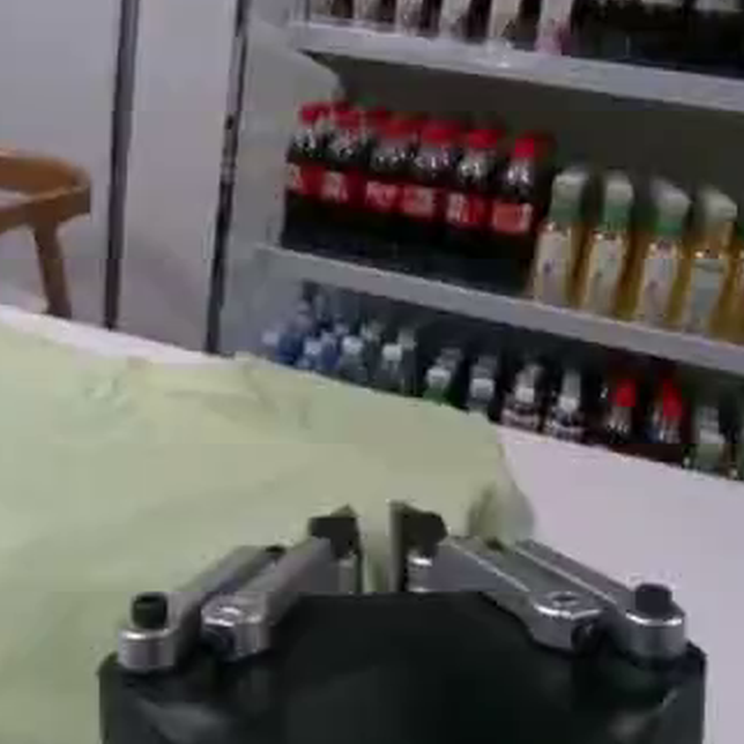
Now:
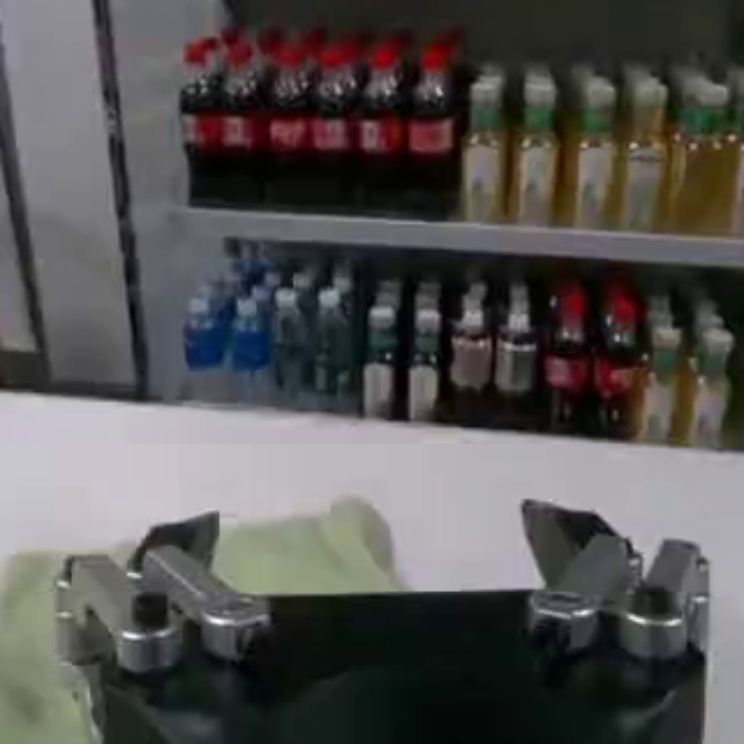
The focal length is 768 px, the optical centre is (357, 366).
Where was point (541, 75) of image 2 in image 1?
[621, 178]
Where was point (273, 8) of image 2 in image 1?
[382, 91]
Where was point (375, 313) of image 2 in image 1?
[433, 372]
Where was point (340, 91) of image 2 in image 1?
[435, 164]
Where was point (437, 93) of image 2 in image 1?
[523, 180]
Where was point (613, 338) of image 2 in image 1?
[657, 434]
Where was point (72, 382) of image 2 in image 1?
hidden
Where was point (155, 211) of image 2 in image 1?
[247, 246]
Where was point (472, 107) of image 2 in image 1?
[553, 196]
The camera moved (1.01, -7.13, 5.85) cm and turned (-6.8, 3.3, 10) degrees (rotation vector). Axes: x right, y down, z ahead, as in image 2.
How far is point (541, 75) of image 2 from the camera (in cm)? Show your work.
In image 1: (621, 178)
Lens distortion: small
Corrected for the turn = (621, 178) rotated by (6.8, -3.3, -10) degrees = (537, 42)
Parallax in y = 42 - 75 = -33 px
Pixels from centre = 42 - 366 = -324 px
Depth = (focal length × move down - pixels from centre × move ahead) / parallax = (768 × (-7.13) - (-324) × 5.85) / (-33) = (-5475.84 - (-1895.4)) / (-33) = -3580.44 / (-33) = 108.5 cm
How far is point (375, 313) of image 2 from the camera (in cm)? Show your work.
In image 1: (433, 372)
Lens distortion: small
Corrected for the turn = (433, 372) rotated by (6.8, -3.3, -10) degrees = (381, 272)
Parallax in y = 272 - 313 = -41 px
Pixels from centre = 272 - 366 = -94 px
Depth = (focal length × move down - pixels from centre × move ahead) / parallax = (768 × (-7.13) - (-94) × 5.85) / (-41) = (-5475.84 - (-549.9)) / (-41) = -4925.94 / (-41) = 120.1 cm
